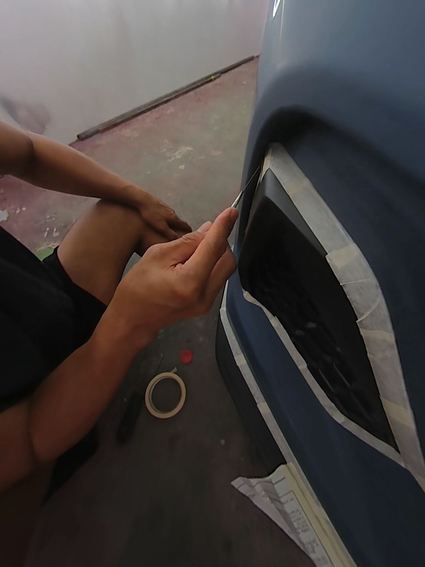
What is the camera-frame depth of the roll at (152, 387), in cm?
49.1
